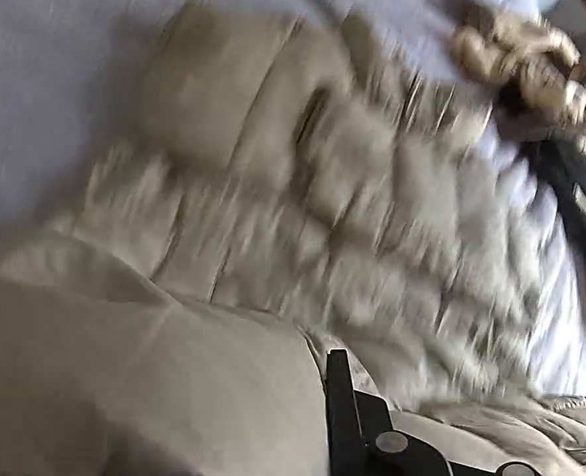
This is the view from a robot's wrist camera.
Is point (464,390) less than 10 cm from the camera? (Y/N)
N

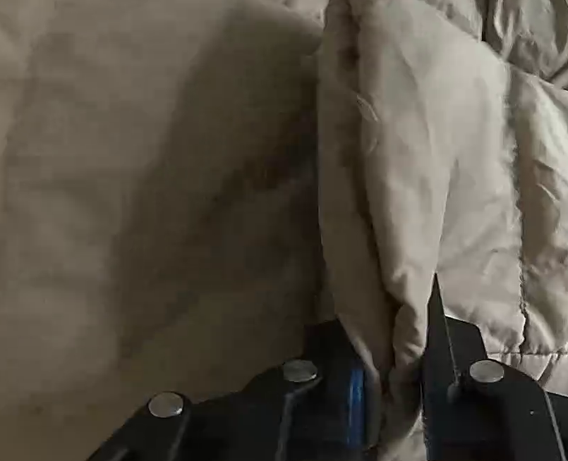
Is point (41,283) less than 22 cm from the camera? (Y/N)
Y

